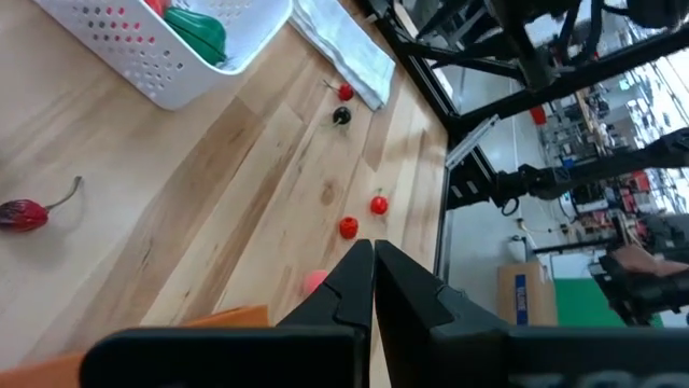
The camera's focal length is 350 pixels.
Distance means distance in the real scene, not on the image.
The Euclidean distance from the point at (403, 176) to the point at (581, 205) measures 528 centimetres.
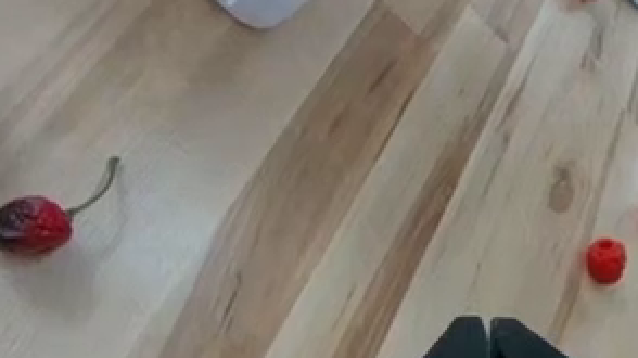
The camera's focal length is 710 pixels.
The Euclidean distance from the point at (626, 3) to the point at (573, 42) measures 9 centimetres.
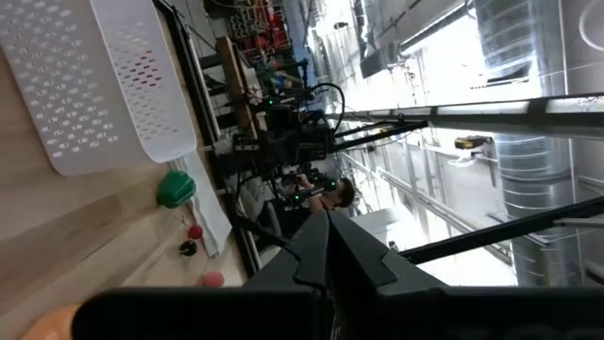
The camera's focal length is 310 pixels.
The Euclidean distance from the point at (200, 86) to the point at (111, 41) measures 39 centimetres.
